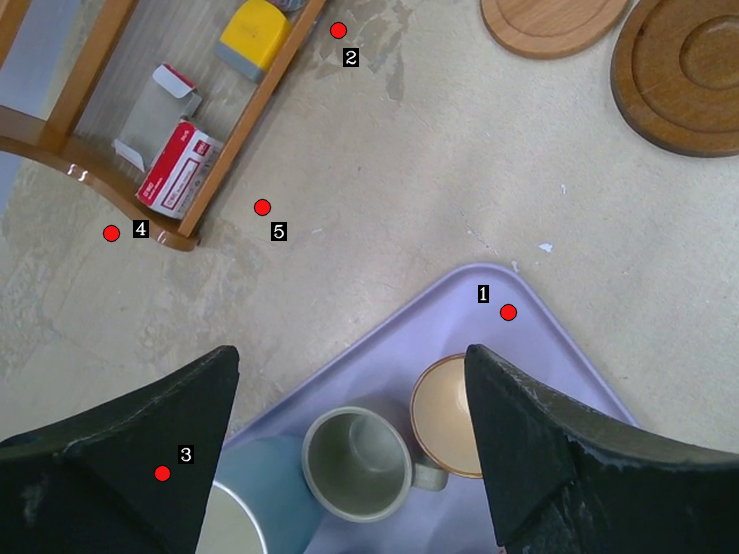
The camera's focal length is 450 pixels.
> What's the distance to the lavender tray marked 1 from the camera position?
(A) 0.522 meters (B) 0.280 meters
(B) 0.280 meters
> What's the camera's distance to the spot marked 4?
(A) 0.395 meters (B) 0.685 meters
(A) 0.395 meters
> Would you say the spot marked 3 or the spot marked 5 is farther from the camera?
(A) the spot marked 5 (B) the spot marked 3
(A) the spot marked 5
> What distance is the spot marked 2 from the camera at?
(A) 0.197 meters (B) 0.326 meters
(B) 0.326 meters
